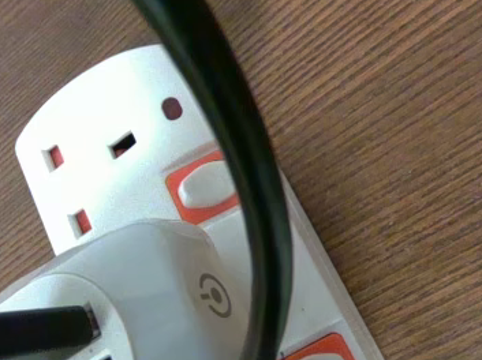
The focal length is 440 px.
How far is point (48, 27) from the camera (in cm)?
16.9
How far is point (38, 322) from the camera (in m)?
0.069
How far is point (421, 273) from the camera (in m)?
0.117
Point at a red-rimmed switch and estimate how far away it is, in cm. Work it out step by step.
Location: (200, 184)
Endpoints: (190, 164), (217, 216)
Apparent size = √((217 − 190)² + (216 − 164)²) = 59 px
Actual size ≈ 1.6 cm
Depth = focal length × actual size ÷ apparent size = 440 × 1.6 ÷ 59 = 11.9 cm
